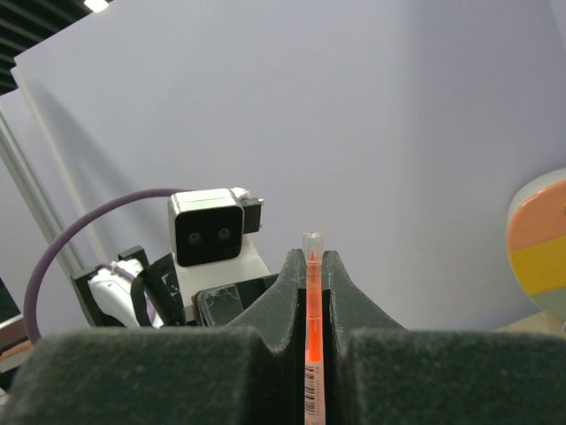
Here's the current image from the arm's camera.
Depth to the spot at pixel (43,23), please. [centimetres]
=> 274.0 centimetres
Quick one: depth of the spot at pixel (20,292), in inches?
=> 41.3 inches
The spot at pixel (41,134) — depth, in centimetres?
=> 90.4 centimetres
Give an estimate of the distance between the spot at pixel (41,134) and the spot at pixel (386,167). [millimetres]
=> 767 millimetres
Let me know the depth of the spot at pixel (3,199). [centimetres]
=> 100.6 centimetres
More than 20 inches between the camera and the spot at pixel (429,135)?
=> yes
